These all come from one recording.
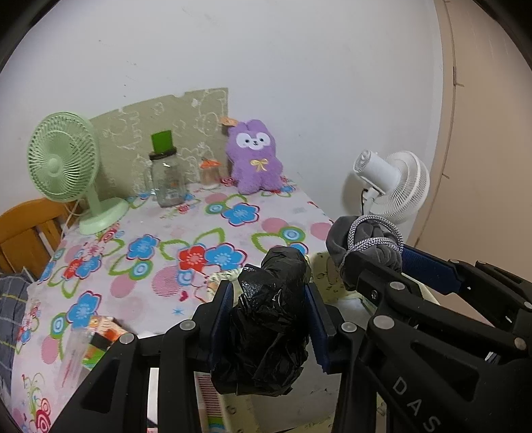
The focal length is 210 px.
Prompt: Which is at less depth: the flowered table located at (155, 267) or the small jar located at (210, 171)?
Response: The flowered table, I think.

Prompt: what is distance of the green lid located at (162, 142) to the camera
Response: It's 419 mm away.

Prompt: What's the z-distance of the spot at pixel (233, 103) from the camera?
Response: It's about 538 mm away.

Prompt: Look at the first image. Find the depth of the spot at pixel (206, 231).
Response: Looks like 398 mm.

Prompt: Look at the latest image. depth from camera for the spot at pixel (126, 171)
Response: Roughly 527 mm.

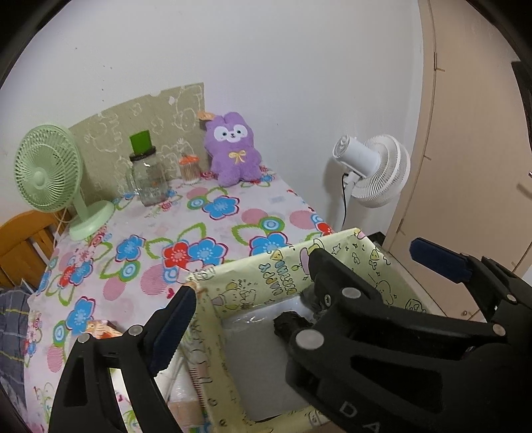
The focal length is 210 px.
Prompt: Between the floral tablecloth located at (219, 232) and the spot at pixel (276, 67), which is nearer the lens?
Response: Looks like the floral tablecloth located at (219, 232).

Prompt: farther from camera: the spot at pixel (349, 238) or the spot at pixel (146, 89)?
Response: Looks like the spot at pixel (146, 89).

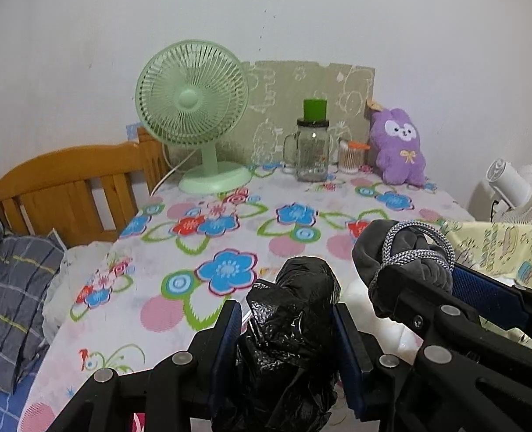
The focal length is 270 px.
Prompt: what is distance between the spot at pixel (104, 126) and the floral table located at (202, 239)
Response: That's roughly 540 mm.

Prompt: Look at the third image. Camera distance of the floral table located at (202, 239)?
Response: I'd estimate 420 mm.

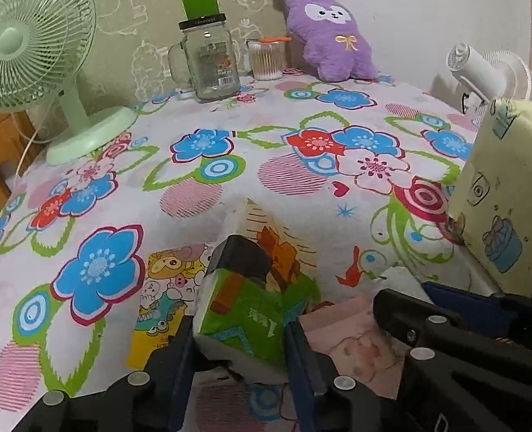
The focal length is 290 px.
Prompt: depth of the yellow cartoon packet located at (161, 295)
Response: The depth is 131 mm.

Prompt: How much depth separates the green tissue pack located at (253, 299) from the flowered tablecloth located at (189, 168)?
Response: The gap is 162 mm.

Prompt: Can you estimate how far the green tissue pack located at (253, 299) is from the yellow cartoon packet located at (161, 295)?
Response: About 52 mm.

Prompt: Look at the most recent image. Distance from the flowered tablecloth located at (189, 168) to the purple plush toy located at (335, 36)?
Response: Best guess: 365 mm.

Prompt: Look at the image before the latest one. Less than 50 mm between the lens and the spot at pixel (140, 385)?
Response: No.

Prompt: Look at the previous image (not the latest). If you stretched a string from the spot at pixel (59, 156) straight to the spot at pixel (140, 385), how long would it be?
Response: Around 897 mm, point to point.

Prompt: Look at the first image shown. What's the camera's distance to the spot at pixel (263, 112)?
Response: 577 mm, roughly.

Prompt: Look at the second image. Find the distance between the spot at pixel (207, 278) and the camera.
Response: Estimated at 179 mm.

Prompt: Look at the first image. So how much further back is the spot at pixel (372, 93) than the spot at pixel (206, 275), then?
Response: I'd say 322 mm.

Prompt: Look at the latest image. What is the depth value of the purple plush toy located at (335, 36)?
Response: Somewhere near 422 mm.

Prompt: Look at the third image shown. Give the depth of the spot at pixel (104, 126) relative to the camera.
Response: It's roughly 661 mm from the lens.

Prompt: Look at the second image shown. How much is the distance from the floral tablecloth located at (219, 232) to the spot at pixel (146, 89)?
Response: Around 463 mm.

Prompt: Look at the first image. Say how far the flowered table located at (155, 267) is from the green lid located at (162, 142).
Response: I'd say 282 mm.

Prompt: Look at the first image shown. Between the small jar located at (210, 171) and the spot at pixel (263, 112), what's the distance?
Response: roughly 244 mm

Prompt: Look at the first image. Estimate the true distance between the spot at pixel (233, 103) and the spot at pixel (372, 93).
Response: Somewhere around 525 mm.

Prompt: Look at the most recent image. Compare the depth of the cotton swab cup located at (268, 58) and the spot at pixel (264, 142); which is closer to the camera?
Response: The spot at pixel (264, 142) is closer to the camera.

